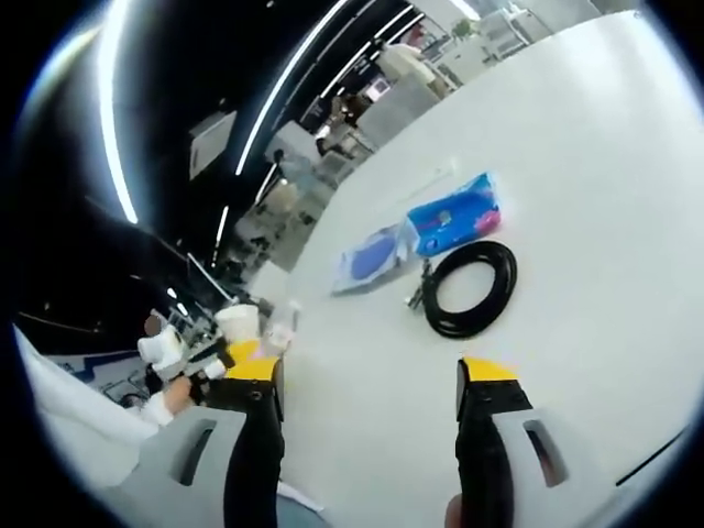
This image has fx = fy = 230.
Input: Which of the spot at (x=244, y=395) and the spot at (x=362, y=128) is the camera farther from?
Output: The spot at (x=362, y=128)
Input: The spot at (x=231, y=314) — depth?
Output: Approx. 31.7 centimetres
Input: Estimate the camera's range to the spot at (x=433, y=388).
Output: Approx. 18.3 centimetres
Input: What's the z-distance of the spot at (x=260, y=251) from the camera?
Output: Approx. 516.9 centimetres
